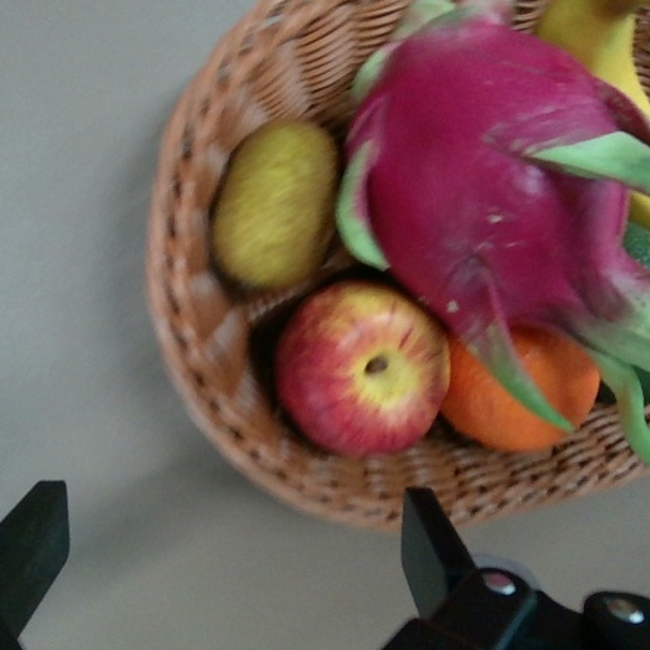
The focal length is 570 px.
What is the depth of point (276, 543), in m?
0.303
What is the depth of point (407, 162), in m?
0.201
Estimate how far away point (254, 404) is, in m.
0.240
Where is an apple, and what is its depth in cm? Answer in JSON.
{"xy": [363, 355], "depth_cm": 22.2}
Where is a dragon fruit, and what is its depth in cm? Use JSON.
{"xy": [496, 159], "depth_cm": 18.5}
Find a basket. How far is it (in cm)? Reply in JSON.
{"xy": [288, 62], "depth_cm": 22.8}
